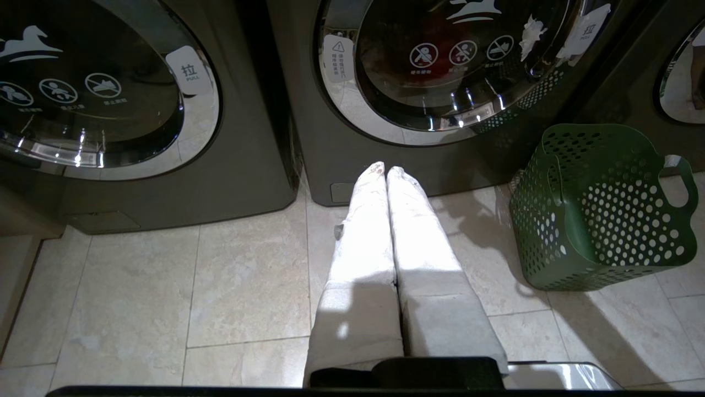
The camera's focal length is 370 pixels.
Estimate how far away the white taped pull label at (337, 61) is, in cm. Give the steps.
Real size: about 8.9 cm
Edge pixels: (337, 35), (338, 82)
Size in pixels = sqrt((338 - 337)^2 + (82 - 35)^2) = 47 px
Distance from the camera = focal length * real size / size in pixels = 370 * 8.9 / 47 = 70.1 cm
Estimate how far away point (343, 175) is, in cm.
98.9
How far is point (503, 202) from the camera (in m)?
1.14
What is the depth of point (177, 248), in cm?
110.1
